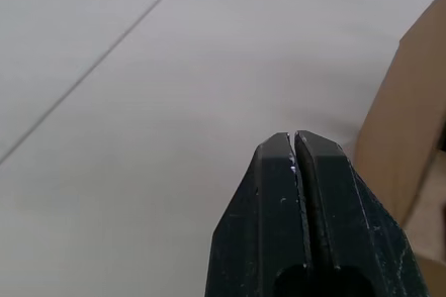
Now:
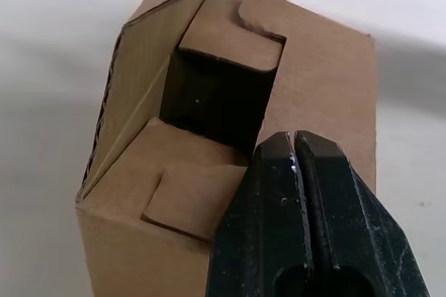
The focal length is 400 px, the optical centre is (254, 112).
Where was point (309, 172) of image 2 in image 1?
on the gripper
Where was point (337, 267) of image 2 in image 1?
on the gripper
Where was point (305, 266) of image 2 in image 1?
on the gripper
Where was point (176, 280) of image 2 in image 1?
out of view
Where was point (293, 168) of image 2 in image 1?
on the gripper
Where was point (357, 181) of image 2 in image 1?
on the gripper
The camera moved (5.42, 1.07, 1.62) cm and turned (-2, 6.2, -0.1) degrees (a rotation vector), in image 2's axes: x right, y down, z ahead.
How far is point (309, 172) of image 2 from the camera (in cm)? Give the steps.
Match in image 1: it moves with the camera, so can't triangulate
Depth ≈ 7.2 cm
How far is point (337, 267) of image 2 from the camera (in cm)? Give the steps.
Match in image 1: it moves with the camera, so can't triangulate
Depth ≈ 5.6 cm
